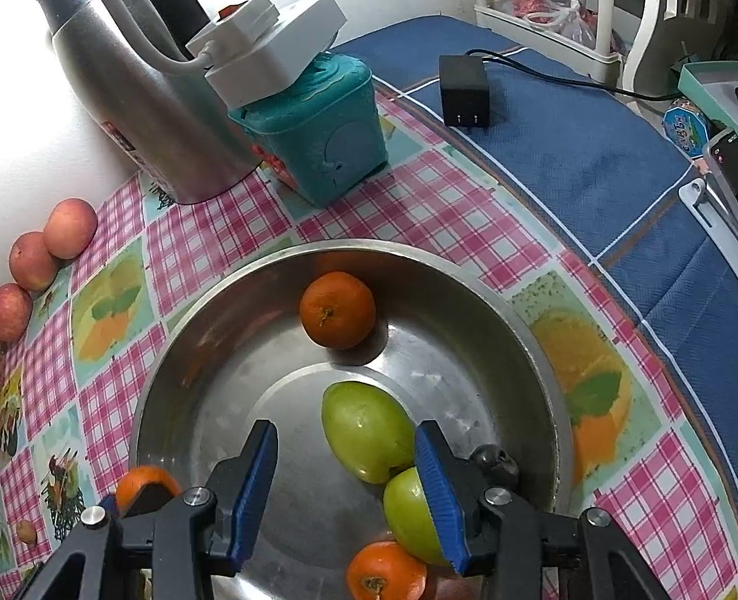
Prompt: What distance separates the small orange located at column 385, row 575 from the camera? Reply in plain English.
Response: Somewhere near 4.6 inches.

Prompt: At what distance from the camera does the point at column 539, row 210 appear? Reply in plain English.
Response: 8.3 inches.

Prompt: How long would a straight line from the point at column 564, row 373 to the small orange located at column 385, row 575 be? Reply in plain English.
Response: roughly 5.2 inches

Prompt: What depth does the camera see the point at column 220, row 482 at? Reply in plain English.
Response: The point at column 220, row 482 sits about 3.1 inches away.

